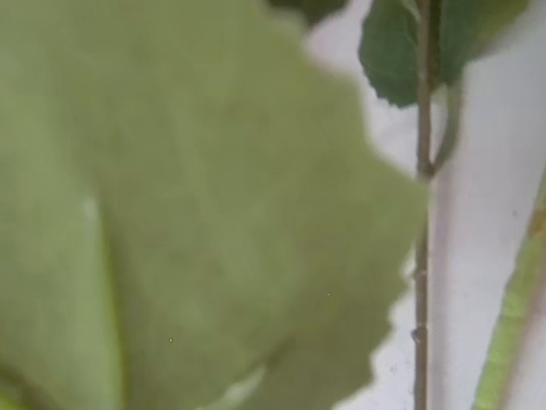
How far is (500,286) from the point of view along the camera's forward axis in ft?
0.545

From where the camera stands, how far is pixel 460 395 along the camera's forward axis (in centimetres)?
17.1

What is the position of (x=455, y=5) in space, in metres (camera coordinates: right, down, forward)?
(0.049, -0.049, 0.163)

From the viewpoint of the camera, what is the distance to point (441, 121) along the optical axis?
185 millimetres

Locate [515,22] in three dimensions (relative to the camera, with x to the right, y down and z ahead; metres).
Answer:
(0.069, -0.047, 0.171)

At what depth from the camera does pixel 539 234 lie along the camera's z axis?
159 millimetres

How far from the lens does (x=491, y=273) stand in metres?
0.168

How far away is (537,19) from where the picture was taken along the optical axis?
0.167 meters

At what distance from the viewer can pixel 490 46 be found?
0.176m

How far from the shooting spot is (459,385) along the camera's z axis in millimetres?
171

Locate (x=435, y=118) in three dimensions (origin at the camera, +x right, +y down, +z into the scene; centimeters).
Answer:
(5.2, -2.5, 18.7)

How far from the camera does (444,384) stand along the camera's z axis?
175mm
